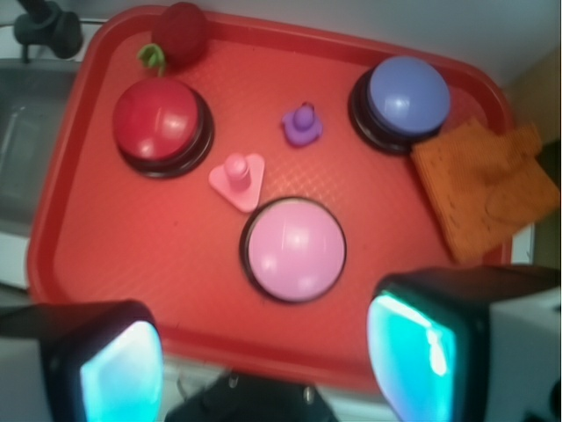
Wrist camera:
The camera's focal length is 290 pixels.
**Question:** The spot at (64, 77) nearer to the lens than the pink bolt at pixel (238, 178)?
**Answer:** no

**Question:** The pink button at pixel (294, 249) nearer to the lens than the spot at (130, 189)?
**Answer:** yes

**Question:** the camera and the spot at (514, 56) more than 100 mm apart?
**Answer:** yes

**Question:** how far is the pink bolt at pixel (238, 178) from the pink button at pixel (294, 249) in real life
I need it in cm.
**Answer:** roughly 6.5 cm

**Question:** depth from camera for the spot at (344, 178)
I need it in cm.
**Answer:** roughly 25.2 cm

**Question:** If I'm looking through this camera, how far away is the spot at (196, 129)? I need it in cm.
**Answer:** roughly 23.0 cm

